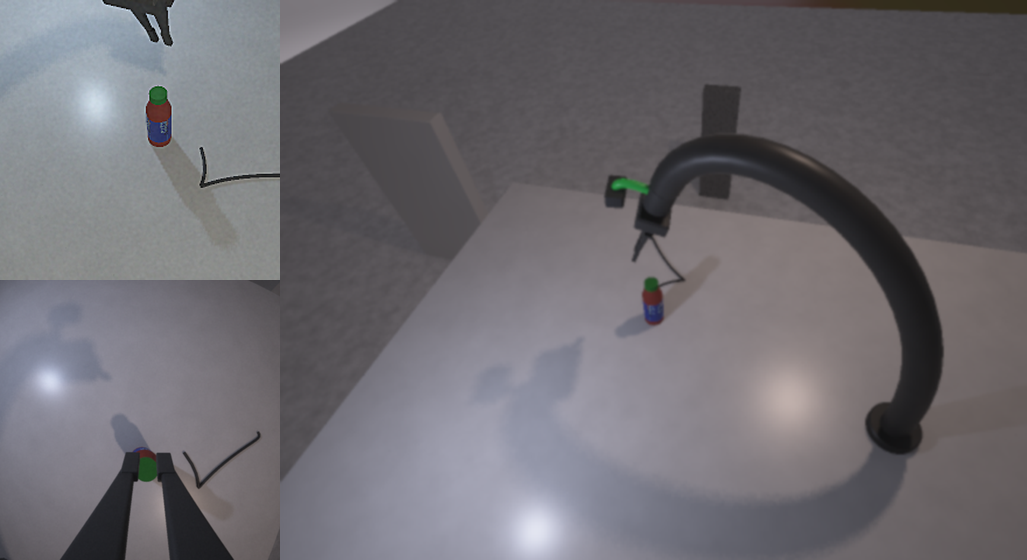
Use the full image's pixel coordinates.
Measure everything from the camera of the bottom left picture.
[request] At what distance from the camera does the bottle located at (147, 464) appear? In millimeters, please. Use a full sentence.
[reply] Relative to the camera, the bottle located at (147, 464) sits at a depth of 225 millimeters.
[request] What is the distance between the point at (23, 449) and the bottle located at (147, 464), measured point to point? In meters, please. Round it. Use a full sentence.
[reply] Between the point at (23, 449) and the bottle located at (147, 464), the distance is 0.28 meters.
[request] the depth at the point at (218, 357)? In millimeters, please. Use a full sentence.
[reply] The point at (218, 357) appears at a camera distance of 374 millimeters.
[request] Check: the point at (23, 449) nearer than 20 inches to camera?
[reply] yep
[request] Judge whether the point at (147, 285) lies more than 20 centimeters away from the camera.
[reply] yep
